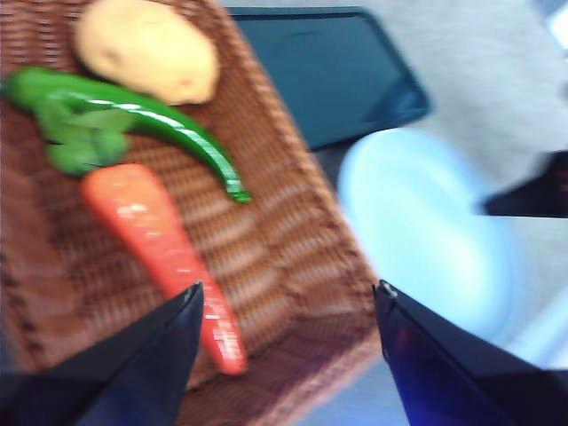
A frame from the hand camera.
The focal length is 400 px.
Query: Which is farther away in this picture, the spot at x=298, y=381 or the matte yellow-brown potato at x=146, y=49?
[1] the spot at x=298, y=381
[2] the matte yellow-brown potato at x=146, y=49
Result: [2] the matte yellow-brown potato at x=146, y=49
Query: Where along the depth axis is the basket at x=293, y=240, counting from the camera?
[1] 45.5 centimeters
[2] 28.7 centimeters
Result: [2] 28.7 centimeters
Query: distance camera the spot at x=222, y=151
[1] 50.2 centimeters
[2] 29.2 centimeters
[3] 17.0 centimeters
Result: [2] 29.2 centimeters
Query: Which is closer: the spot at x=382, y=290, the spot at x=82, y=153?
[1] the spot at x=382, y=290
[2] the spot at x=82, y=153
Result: [1] the spot at x=382, y=290
